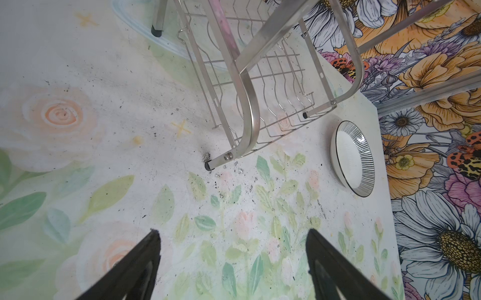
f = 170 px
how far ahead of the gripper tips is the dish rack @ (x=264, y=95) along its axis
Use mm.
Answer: Around 325 millimetres to go.
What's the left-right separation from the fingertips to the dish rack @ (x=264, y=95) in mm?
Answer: I'd say 66 millimetres right.
